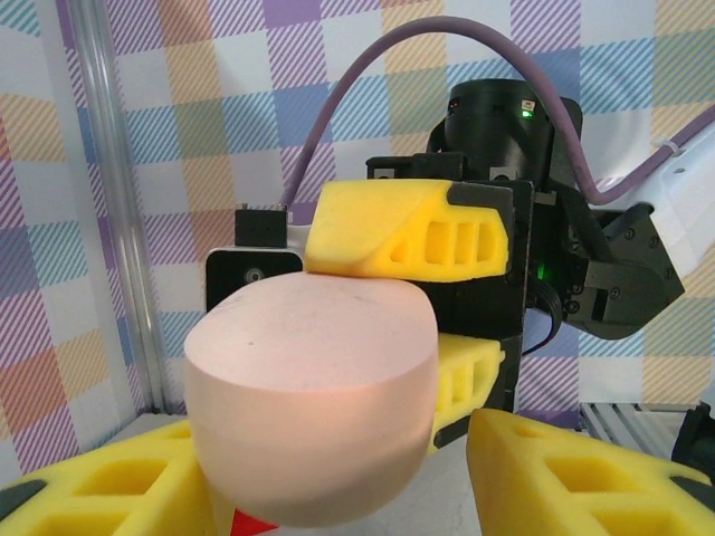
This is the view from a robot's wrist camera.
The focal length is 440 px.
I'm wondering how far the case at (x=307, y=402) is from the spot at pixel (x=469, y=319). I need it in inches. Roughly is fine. about 4 in
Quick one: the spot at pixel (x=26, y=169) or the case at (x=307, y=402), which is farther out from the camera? the spot at pixel (x=26, y=169)
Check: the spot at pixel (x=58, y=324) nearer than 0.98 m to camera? yes
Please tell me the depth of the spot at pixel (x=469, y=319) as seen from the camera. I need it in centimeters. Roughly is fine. about 15 cm
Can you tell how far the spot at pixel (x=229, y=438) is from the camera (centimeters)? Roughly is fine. about 6 cm
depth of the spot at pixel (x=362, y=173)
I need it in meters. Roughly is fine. about 0.68 m
